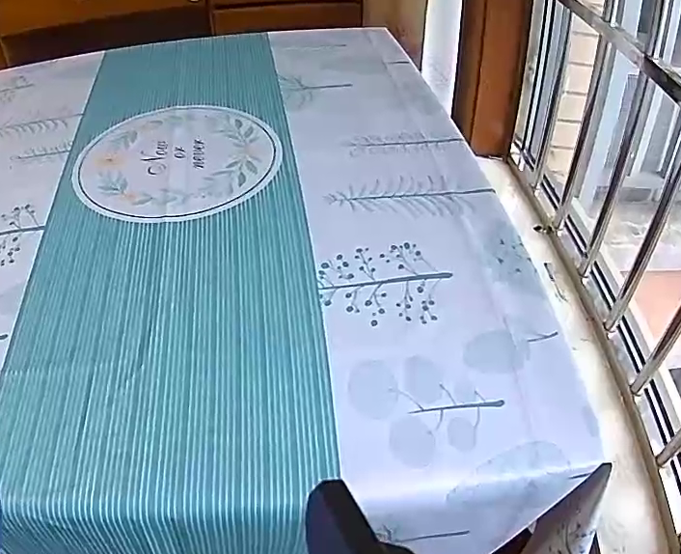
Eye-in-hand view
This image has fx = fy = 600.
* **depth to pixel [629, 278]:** 81.6 cm
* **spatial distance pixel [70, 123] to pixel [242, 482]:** 48.2 cm
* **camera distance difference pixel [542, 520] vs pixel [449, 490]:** 9.5 cm
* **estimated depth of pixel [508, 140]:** 121.5 cm
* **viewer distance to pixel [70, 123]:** 61.6 cm
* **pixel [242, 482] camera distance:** 32.9 cm
